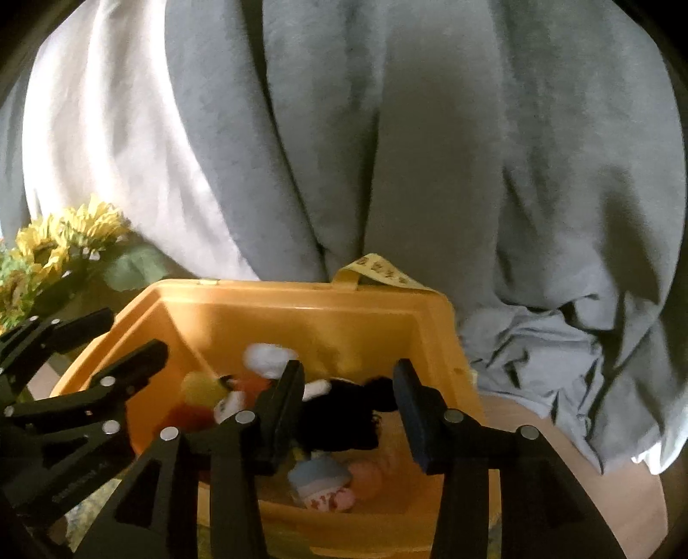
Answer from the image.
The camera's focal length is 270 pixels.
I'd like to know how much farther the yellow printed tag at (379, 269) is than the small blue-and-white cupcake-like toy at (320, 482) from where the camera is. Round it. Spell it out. Eight centimetres.
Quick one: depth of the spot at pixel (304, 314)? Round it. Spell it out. Twenty-three centimetres.
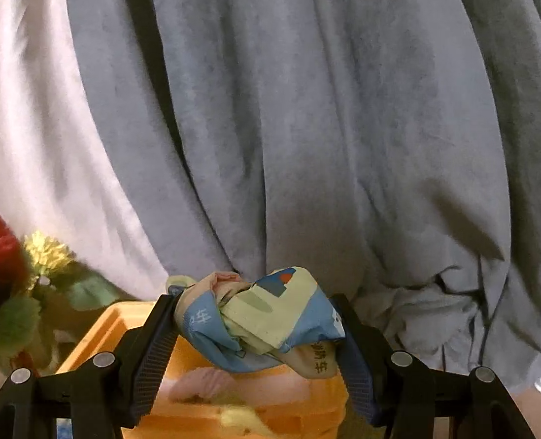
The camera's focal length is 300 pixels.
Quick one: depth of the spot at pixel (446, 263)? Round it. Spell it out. Thirty-eight centimetres.
